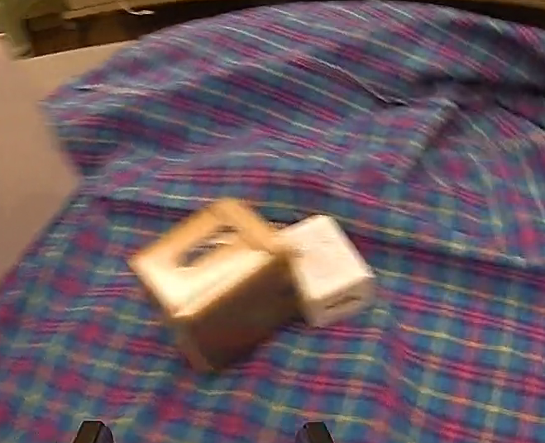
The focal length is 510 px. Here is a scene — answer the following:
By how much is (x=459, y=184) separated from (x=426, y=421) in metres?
0.134

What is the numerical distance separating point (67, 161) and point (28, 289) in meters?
0.093

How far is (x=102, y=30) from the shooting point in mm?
1804

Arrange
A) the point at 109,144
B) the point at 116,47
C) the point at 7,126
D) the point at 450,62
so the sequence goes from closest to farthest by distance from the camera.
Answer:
the point at 7,126
the point at 450,62
the point at 109,144
the point at 116,47

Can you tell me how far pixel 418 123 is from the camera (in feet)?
0.931

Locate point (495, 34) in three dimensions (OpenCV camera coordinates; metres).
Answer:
(0.137, -0.117, 0.275)

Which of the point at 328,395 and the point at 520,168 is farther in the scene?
the point at 520,168

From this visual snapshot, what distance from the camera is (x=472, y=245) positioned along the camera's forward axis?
21.4 centimetres

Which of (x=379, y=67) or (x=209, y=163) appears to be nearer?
(x=209, y=163)

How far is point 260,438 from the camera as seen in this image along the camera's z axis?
0.598ft

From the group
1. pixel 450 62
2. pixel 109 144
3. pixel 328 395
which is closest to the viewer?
pixel 328 395

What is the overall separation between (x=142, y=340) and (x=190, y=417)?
0.050m

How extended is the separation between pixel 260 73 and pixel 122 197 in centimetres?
12.0

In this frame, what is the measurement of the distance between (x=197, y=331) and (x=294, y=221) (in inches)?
3.39

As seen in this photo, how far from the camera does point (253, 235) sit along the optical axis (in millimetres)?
199

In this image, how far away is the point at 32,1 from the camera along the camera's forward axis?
69.99 inches

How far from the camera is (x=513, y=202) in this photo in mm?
248

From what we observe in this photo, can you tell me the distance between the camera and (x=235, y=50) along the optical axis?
1.293ft

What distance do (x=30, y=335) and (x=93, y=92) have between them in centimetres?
24.6

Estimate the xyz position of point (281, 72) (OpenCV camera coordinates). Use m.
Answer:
(0.008, -0.096, 0.319)

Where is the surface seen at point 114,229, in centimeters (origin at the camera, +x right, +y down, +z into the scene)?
(-8.8, 0.3, 27.7)

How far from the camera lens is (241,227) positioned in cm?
20.3

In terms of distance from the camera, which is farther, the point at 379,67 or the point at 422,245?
the point at 379,67
